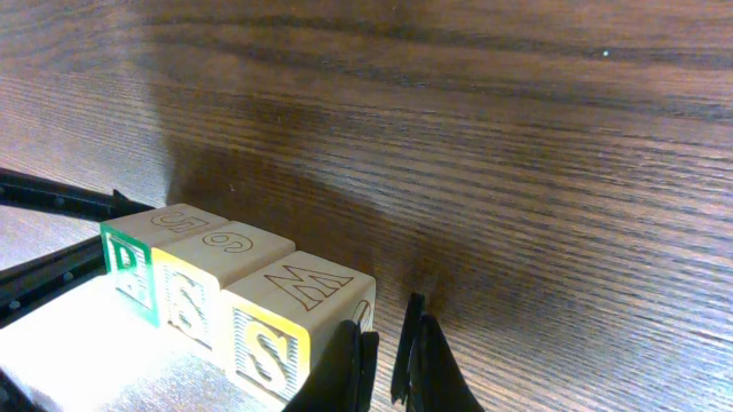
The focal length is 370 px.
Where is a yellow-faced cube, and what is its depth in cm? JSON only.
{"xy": [289, 303], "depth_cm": 9.1}
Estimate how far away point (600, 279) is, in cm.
7.8
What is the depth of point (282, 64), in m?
0.108
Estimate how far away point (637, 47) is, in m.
0.066
